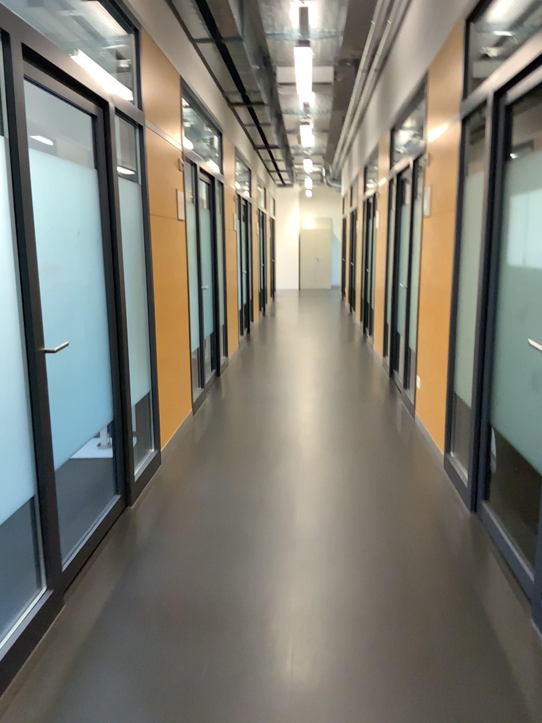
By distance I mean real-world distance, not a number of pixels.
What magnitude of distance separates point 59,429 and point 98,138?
57.0 inches

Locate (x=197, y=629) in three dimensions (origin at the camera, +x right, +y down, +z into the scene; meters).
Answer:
(-0.27, 0.99, 2.21)

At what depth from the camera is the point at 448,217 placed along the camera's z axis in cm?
374

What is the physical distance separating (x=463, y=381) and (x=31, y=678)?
8.68 feet

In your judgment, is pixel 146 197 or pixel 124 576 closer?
pixel 124 576

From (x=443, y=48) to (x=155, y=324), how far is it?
265 centimetres

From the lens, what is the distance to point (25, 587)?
2.55 meters

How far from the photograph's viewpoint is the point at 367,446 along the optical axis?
420cm

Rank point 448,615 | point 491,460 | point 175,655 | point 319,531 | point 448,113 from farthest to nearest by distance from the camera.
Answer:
1. point 448,113
2. point 491,460
3. point 319,531
4. point 448,615
5. point 175,655

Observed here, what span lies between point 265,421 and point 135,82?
2.57 m

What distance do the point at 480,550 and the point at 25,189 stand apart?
244cm

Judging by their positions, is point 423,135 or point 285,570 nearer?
point 285,570

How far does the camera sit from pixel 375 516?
3125 mm

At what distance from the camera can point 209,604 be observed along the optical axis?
7.77ft

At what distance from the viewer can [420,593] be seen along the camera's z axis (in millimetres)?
2443

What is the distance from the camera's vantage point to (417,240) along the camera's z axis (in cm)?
449

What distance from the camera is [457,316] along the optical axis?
3570 millimetres

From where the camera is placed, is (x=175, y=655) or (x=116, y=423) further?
(x=116, y=423)

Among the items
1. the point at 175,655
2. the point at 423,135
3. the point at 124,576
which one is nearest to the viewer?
the point at 175,655

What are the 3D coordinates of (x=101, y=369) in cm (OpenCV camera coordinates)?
(-85, 5, 301)

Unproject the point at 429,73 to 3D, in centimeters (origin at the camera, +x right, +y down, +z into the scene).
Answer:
(111, -202, 427)

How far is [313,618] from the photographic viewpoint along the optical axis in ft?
7.48

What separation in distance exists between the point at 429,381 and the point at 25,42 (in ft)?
9.89
